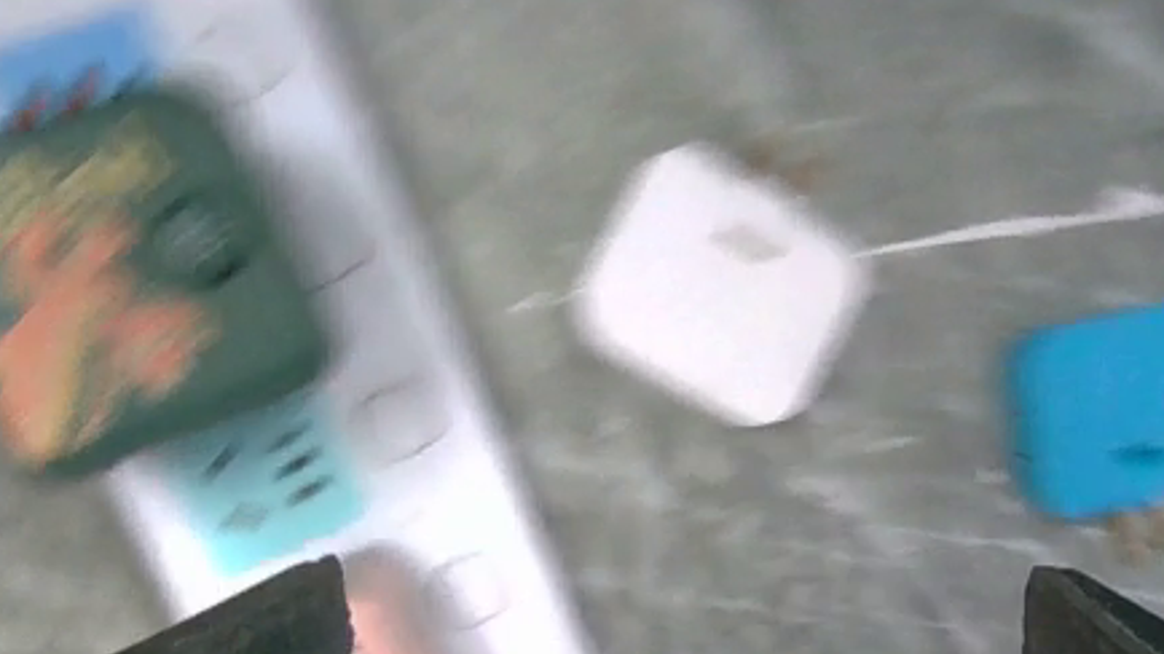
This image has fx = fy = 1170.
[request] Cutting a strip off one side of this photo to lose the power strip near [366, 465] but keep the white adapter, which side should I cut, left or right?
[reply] Left
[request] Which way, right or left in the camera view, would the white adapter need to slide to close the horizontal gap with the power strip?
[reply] Left
